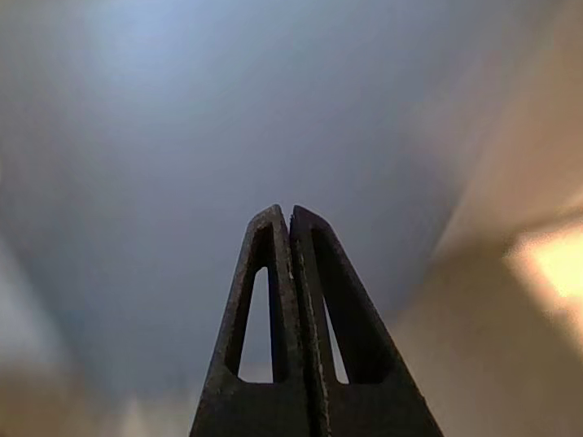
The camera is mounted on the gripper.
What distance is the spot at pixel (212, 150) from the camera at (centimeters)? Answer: Somewhere near 50.1 cm.
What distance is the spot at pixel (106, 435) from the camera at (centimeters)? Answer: Somewhere near 88.6 cm.
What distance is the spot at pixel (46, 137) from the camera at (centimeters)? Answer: Somewhere near 41.7 cm.
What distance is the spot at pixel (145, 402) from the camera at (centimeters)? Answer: Somewhere near 91.5 cm.
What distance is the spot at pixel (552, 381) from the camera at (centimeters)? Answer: Somewhere near 99.5 cm.
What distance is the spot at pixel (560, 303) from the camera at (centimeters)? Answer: Somewhere near 109.6 cm.
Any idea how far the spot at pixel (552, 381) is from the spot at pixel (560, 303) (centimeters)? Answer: I get 17.3 cm.
